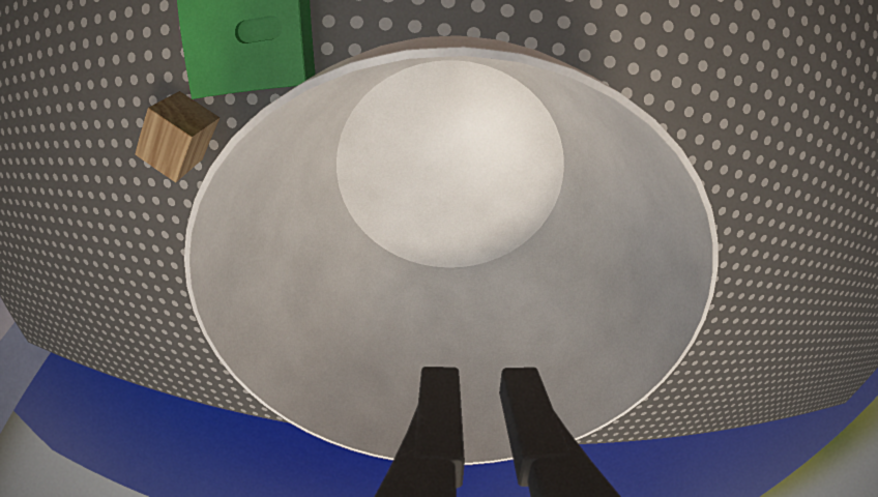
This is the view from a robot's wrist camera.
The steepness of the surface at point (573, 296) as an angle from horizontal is 79°.
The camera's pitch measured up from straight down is 35°.
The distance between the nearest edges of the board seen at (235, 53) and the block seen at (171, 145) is 0.9 centimeters.
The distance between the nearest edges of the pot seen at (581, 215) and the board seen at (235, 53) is 1.9 centimeters.
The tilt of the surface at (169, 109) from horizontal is 90°.
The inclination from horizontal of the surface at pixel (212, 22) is 0°.
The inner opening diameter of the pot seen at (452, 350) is 16.4 centimeters.
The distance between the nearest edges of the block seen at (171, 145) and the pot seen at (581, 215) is 6.1 centimeters.
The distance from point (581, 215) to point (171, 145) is 22.0 centimeters.
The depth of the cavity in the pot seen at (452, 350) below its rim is 12.1 centimeters.
